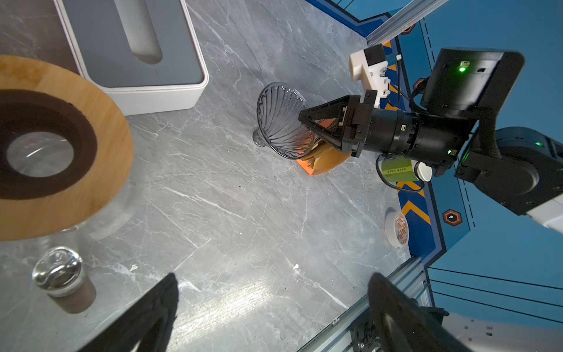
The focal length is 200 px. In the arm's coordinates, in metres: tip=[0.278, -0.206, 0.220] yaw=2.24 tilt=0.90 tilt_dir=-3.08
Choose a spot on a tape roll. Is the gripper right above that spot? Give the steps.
Tape roll: at (49, 100)
Where the gripper would land: (179, 248)
Error right in the image ~ -0.107 m
Error up in the image ~ 0.096 m
Image right, in the arm's axes = (cos(yaw), sin(yaw)) = (cos(2.24), sin(2.24)) = (-0.620, 0.784)
Image up, in the arm's axes = (-sin(yaw), cos(yaw)) = (-0.784, -0.620)
Move = error right * image right + error up * image up = -0.107 * (-0.620, 0.784) + 0.096 * (-0.784, -0.620) = (-0.009, -0.143) m
New position = tip + move = (0.278, -0.206) + (-0.009, -0.143) = (0.269, -0.349) m
Distance to move = sqrt((-0.009)**2 + (-0.143)**2) = 0.143 m
Lined up (within 0.02 m)? 0.143 >= 0.02, so no
